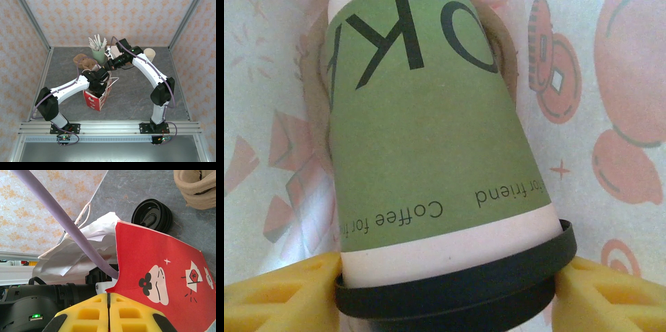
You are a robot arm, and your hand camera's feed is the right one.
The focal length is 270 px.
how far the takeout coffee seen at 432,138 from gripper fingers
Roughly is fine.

Approximately 5 cm.

